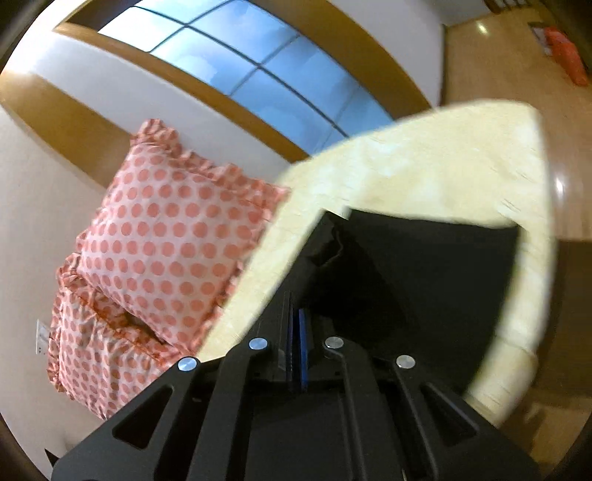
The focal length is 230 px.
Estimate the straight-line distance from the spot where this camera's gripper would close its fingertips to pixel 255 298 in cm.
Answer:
21.0

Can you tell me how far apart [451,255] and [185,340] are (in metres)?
0.499

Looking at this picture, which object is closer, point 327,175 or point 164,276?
point 327,175

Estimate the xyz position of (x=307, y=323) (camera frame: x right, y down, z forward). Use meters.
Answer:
(0.005, 0.035, 0.091)

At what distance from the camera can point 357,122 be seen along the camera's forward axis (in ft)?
3.858

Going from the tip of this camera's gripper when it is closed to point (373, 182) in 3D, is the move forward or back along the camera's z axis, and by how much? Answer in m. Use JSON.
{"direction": "forward", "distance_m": 0.108}

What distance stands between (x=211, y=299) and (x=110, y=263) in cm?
24.4

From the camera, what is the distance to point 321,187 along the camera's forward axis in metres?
0.333

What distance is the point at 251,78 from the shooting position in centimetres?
89.5

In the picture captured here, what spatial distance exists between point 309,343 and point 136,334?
60.5cm

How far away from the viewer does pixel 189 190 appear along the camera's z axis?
1.359 feet

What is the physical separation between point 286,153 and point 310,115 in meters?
0.540

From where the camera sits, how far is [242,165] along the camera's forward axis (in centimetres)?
61.8

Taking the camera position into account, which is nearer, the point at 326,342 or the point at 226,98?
the point at 326,342

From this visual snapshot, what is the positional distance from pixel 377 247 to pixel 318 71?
4.283 feet

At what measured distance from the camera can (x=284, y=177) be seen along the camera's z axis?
1.719ft

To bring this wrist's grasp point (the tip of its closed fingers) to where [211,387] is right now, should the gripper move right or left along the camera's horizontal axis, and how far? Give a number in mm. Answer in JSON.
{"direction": "left", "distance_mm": 30}

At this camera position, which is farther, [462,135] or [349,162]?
[349,162]

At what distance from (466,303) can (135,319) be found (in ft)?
2.261

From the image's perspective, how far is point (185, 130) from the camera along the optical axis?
1.753 feet

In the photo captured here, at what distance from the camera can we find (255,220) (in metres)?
0.458

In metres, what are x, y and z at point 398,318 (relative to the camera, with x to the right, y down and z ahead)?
(0.066, 0.050, 0.131)

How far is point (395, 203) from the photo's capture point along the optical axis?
194mm

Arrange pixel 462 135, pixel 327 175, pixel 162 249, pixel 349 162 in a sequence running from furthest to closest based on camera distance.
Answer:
pixel 162 249 > pixel 327 175 > pixel 349 162 > pixel 462 135

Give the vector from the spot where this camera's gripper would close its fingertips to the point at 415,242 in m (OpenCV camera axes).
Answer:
(0.087, -0.035, 0.023)

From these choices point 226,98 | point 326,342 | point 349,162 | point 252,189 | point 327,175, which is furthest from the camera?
point 226,98

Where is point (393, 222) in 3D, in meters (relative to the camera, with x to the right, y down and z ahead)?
(0.082, -0.015, 0.179)
